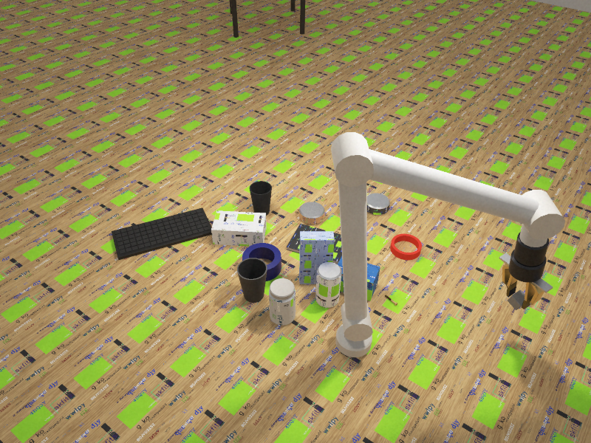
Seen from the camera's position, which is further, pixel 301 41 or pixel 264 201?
pixel 301 41

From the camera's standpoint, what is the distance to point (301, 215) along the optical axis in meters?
1.67

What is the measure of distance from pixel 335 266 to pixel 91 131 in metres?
1.31

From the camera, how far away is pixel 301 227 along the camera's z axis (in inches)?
64.67

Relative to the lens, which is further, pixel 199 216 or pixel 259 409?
pixel 199 216

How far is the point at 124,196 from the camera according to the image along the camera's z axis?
70.00 inches

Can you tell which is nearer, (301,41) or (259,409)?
(259,409)

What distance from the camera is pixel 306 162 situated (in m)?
1.94

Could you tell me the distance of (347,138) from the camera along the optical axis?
0.93 m

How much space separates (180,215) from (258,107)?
2.600ft

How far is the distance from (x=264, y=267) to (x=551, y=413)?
2.573ft

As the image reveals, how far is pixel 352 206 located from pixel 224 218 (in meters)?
0.70

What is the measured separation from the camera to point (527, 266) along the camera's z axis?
110.5 cm

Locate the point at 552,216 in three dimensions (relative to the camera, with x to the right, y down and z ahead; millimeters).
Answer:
(502, -9, 990)

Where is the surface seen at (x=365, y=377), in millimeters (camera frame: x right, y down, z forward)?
(172, 385, 1246)

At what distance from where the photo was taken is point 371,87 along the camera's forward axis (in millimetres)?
2414

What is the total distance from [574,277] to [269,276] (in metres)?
0.90

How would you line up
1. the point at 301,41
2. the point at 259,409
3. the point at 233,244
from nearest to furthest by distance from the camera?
1. the point at 259,409
2. the point at 233,244
3. the point at 301,41

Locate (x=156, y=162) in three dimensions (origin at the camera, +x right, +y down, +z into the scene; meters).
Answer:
(-0.532, -0.227, 1.936)

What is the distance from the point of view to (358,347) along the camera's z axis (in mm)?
1271

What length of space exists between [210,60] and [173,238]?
1372 millimetres

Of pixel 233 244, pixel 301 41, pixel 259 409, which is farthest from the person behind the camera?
pixel 301 41

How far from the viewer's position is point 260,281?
1.36 m
